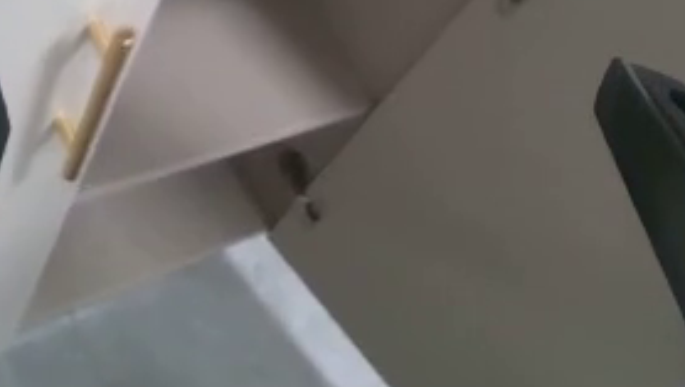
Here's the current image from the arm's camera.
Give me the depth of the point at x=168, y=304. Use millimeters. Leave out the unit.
1081

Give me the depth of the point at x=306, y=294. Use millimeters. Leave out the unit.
1195

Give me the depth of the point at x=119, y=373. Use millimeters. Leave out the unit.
1003

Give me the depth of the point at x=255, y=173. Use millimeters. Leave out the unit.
1060

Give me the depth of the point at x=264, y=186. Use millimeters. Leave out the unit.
1049

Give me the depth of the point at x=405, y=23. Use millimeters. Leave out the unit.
805

